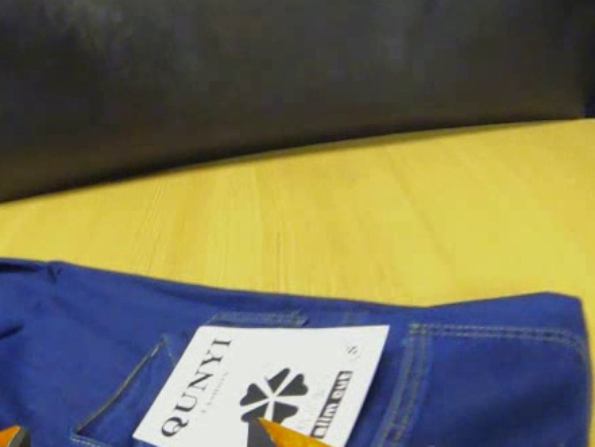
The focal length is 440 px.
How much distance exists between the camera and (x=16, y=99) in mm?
373

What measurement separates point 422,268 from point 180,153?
29.8 cm

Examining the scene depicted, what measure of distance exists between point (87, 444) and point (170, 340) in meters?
0.10

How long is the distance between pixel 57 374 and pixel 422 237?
33.6 centimetres

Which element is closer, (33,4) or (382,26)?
(33,4)

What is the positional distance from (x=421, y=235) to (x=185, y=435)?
11.19 inches

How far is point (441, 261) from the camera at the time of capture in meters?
0.37

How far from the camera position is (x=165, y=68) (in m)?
0.40

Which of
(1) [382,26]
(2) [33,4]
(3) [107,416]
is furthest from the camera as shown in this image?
(1) [382,26]

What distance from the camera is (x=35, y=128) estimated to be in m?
0.41

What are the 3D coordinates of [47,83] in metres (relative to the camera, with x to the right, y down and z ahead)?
(-0.245, -0.175, 0.374)

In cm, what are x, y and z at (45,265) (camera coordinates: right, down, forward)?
(-23.0, 4.3, 34.7)

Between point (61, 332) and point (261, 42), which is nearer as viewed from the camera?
point (61, 332)

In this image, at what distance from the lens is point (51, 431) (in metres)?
0.21

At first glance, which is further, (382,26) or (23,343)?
(382,26)

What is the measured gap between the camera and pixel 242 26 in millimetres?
395

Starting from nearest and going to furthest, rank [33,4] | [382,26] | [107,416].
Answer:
[107,416], [33,4], [382,26]

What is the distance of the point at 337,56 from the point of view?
0.45 meters

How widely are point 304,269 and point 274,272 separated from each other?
1.01 inches

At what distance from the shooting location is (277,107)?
466mm

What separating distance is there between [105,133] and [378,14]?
1.126ft

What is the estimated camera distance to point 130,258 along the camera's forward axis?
1.245 ft

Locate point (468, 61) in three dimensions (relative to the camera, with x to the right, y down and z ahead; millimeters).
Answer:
(235, -223, 482)
